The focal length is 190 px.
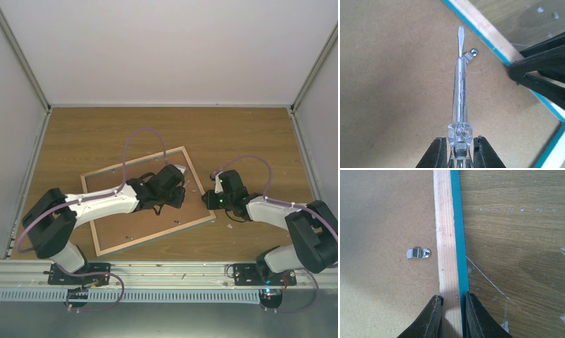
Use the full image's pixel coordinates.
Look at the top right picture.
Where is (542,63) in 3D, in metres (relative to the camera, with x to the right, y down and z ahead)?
(0.069, -0.015, 0.143)

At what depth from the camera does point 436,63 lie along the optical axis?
17.2 cm

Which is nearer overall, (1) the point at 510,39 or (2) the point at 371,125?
(2) the point at 371,125

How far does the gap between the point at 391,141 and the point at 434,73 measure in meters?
0.067

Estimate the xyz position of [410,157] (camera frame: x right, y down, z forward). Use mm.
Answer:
(-34, 60, 160)

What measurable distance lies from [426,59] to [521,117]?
0.105 metres

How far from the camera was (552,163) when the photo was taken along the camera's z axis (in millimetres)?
173

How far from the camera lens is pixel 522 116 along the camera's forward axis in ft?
0.604

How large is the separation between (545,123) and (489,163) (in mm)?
144

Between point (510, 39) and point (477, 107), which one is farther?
point (510, 39)

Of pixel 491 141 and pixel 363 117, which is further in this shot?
pixel 491 141

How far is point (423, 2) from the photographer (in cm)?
17.6

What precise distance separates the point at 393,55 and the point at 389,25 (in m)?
0.027

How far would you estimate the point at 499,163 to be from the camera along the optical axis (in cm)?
6.9

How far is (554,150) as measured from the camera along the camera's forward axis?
0.575 feet

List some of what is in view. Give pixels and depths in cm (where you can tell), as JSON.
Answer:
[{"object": "brown back panel", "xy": [378, 60], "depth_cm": 16.2}, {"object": "small metal turn clip", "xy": [473, 53], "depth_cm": 17.8}, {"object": "clear-handled screwdriver", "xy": [460, 94]}]

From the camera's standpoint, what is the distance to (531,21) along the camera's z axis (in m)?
0.206

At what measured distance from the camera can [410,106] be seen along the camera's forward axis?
163 mm
